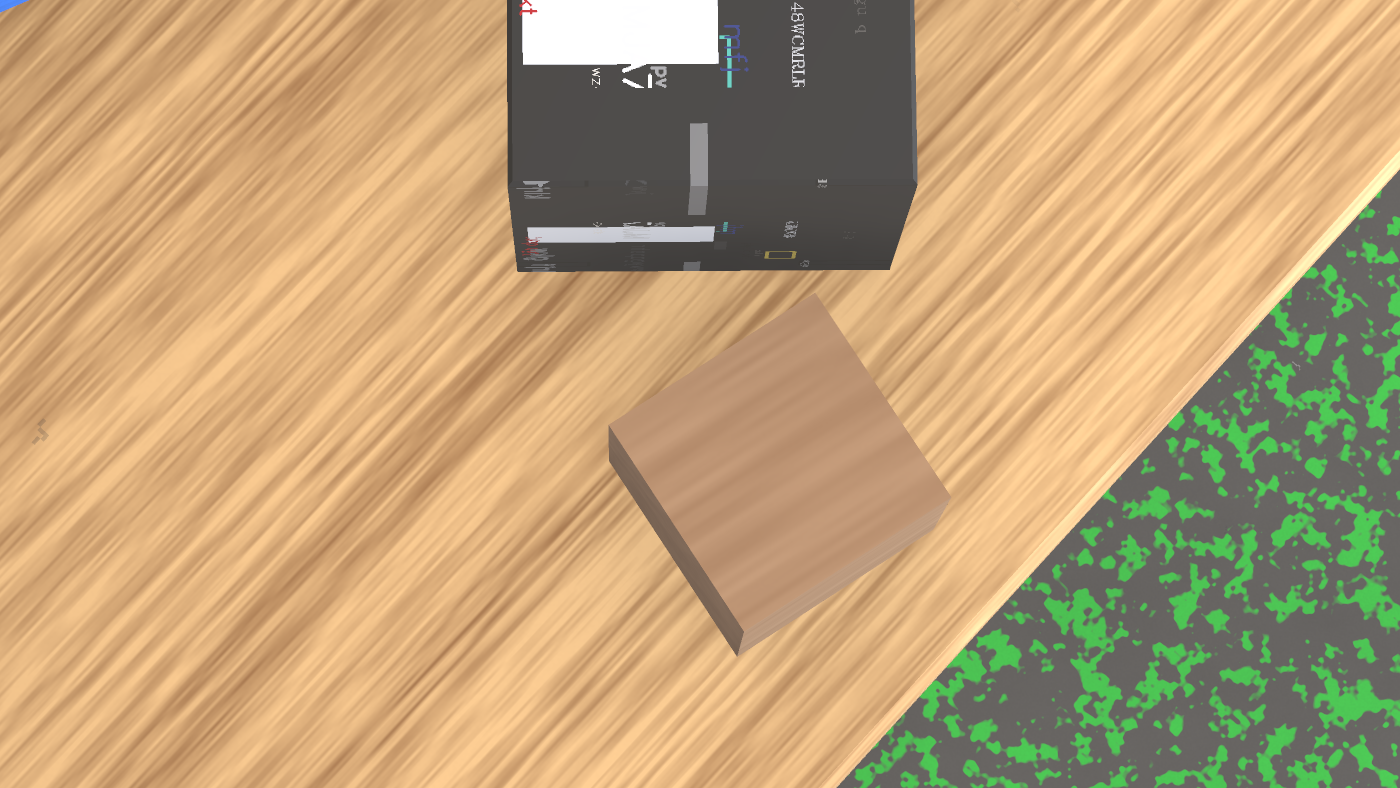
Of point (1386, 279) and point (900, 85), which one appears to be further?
point (1386, 279)

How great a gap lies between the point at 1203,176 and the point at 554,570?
0.442 ft

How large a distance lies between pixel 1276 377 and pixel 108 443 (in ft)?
2.33

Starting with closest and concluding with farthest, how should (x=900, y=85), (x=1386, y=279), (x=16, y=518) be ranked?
1. (x=900, y=85)
2. (x=16, y=518)
3. (x=1386, y=279)

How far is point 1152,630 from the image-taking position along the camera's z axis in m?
1.40

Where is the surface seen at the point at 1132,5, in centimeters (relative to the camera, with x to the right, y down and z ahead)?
(7.7, -6.9, 77.9)

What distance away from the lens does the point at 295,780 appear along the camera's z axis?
754 millimetres

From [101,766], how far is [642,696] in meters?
0.09

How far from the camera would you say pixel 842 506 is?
0.72m

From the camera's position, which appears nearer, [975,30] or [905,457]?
[905,457]

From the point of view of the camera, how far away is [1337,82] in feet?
2.55

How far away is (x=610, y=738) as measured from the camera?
2.481 feet

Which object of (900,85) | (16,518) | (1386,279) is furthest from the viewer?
(1386,279)

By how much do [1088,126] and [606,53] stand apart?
0.371 feet

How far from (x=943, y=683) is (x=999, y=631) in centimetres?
2.5

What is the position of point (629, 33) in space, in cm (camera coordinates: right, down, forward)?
(-1.1, -5.8, 70.1)

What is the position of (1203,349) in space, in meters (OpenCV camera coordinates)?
(0.089, -0.008, 0.769)

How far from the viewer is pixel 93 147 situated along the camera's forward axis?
77.1cm

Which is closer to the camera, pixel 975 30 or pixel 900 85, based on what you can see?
pixel 900 85

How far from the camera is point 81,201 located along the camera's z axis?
770 mm

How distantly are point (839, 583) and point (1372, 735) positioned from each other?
2.222ft

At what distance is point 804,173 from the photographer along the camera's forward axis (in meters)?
0.70

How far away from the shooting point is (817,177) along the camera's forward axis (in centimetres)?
69.8
